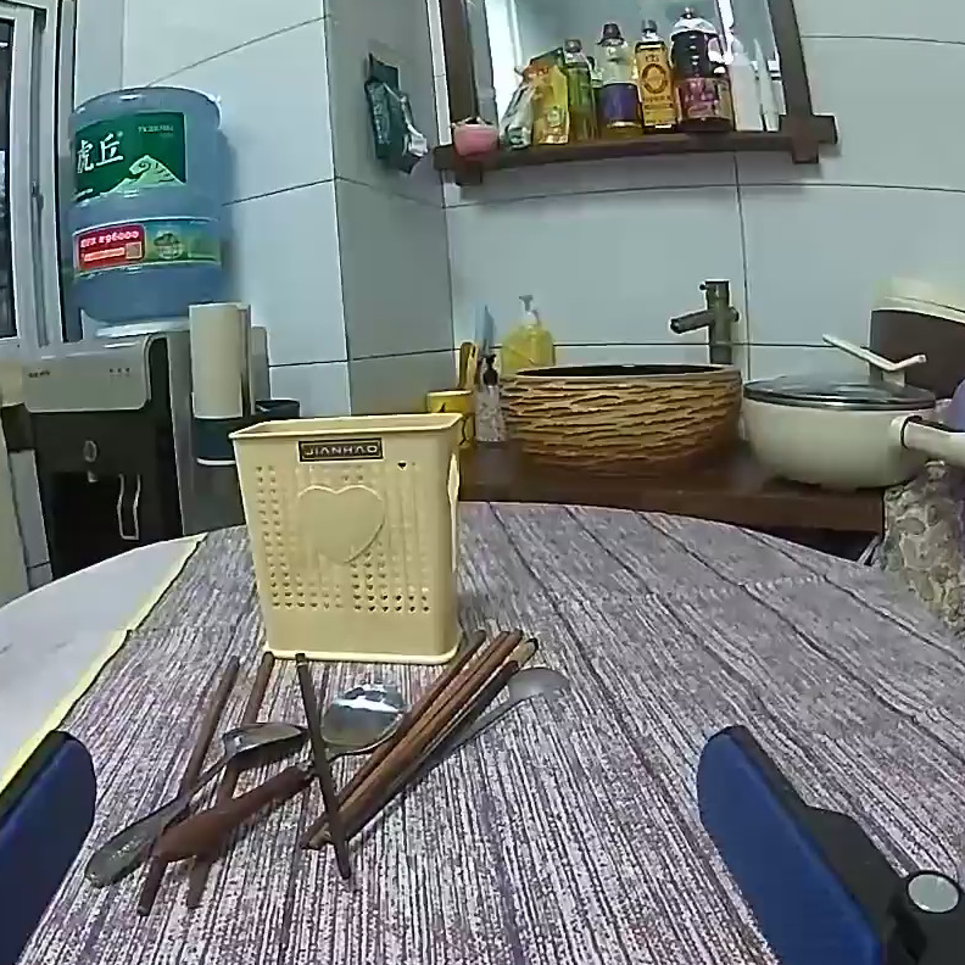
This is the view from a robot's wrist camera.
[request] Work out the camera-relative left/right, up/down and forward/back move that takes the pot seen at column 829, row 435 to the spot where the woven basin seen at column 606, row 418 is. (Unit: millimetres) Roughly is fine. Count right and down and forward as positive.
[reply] (-246, -34, +175)
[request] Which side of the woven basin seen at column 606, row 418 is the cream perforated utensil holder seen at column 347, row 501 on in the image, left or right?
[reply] left
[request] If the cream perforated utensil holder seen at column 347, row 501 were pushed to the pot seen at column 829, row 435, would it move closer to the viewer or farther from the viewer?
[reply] farther
